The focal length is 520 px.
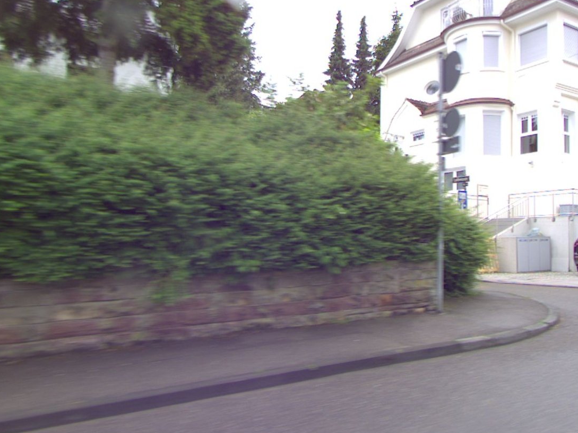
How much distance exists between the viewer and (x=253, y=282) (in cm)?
640

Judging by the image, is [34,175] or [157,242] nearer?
[34,175]

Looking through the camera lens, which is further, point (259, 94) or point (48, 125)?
point (259, 94)

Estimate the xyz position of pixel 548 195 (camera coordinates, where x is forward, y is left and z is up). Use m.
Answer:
(22.10, -10.90, 0.86)

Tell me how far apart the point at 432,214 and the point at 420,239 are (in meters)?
0.79

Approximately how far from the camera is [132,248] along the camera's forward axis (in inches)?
219

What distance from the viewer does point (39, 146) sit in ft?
16.8

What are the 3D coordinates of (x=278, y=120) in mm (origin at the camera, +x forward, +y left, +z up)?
(7733, 151, 1368)

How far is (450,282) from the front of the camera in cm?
1019

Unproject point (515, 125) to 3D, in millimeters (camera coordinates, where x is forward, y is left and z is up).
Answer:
(23839, -10262, 3960)

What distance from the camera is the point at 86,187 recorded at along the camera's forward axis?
5.18m

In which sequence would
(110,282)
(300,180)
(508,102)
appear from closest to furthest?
(110,282) → (300,180) → (508,102)

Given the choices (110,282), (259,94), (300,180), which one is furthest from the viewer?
(259,94)

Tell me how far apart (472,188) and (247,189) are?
19432 mm

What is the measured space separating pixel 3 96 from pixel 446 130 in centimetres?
584

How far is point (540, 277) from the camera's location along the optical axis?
1518 centimetres

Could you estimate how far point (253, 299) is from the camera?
6.35 metres

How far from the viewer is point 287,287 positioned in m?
6.64

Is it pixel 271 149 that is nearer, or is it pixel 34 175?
pixel 34 175

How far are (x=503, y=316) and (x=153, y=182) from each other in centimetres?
507

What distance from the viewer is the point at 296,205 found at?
6494 millimetres

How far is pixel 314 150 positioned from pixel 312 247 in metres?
1.41

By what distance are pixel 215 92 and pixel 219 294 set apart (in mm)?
3257
